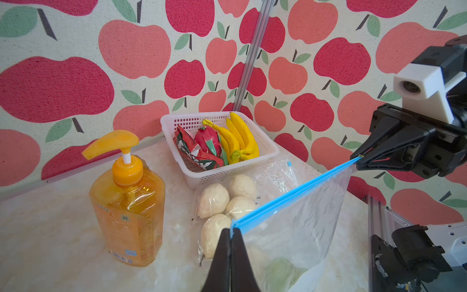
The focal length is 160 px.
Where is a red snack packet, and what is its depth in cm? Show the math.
Location: (208, 161)
Opposite edges: (175, 135), (215, 168)
Apparent span = sqrt((215 - 175)^2 + (168 - 135)^2) = 52 px
Actual span: about 12.3 cm
Distance from the camera = focal length * actual span / apparent span = 160 * 12.3 / 52 = 37.8 cm
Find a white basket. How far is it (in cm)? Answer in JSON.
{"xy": [190, 121], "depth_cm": 59.1}
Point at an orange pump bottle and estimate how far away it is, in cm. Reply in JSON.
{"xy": [127, 193], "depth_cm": 21.6}
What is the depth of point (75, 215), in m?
0.349
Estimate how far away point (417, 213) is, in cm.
62.1
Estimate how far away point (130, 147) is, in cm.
19.6
